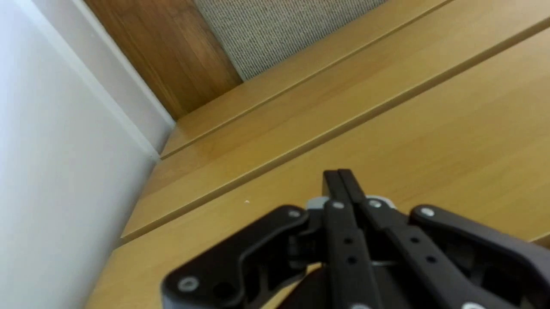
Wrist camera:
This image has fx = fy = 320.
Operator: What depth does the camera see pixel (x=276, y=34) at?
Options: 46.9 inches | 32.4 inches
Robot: 32.4 inches
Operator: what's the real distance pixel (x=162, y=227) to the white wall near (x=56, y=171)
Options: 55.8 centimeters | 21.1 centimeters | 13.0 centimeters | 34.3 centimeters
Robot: 21.1 centimeters
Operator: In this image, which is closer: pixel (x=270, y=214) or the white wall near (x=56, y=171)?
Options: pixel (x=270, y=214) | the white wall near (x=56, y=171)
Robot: pixel (x=270, y=214)
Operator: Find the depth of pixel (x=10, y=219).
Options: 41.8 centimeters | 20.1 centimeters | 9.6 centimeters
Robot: 41.8 centimeters
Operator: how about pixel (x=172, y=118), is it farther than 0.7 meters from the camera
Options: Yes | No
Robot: Yes
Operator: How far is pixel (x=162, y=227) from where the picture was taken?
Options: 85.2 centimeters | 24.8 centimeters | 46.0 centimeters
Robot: 46.0 centimeters
